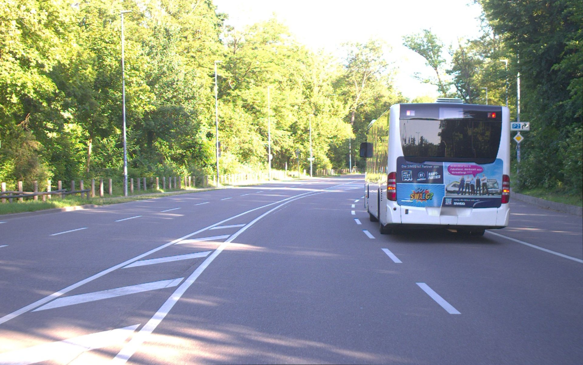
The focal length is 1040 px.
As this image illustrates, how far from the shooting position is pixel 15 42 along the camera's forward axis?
116ft

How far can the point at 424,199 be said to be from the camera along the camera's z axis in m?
20.7

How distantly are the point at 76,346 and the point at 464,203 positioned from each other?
12.6 metres

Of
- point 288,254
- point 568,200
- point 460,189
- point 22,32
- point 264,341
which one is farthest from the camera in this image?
point 568,200

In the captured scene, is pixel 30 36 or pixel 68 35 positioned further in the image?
pixel 68 35

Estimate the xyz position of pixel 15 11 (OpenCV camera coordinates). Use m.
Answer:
(-8.73, -5.29, 33.10)

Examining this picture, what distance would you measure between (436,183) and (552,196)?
2940cm

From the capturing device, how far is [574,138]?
45735mm

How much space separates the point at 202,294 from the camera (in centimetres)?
1312

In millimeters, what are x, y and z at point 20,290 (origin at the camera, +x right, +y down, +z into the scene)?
(-3463, 1424, 13386)

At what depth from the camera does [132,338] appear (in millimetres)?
9643

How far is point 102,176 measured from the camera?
57941 millimetres

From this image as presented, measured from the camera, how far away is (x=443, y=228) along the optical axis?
20.6 metres

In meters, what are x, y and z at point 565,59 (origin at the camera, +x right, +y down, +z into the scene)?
(12.12, -5.19, 45.65)

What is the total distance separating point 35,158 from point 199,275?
31337 mm

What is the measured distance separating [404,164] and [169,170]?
51.0 metres

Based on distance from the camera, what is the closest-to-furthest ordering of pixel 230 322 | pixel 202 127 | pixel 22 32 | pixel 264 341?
pixel 264 341, pixel 230 322, pixel 22 32, pixel 202 127

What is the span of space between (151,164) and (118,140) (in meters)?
3.06

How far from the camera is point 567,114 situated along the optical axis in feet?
148

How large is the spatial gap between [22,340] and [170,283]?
4835 mm

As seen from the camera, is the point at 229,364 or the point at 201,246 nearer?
the point at 229,364

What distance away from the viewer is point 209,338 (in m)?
9.70

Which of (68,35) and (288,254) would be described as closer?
(288,254)
